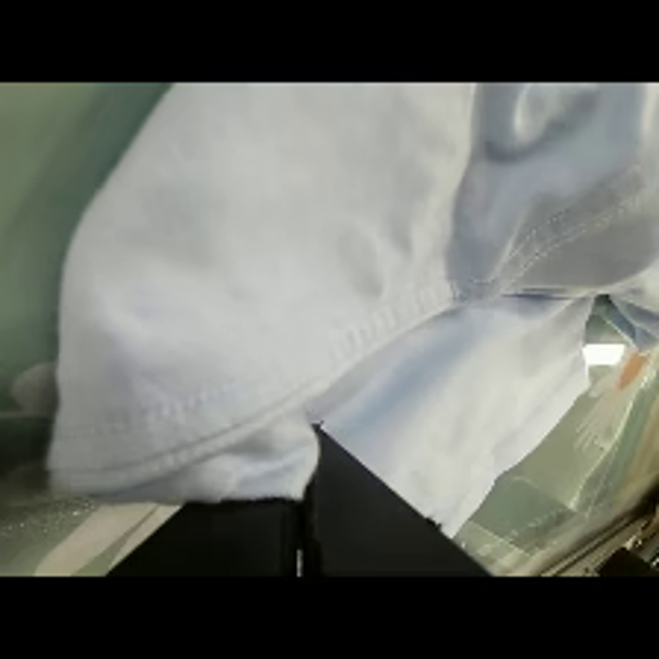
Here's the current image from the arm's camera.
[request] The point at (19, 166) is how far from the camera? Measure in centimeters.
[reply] 9.4
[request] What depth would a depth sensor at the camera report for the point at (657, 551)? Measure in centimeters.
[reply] 61.2
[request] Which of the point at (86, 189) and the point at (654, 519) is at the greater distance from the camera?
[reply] point at (654, 519)
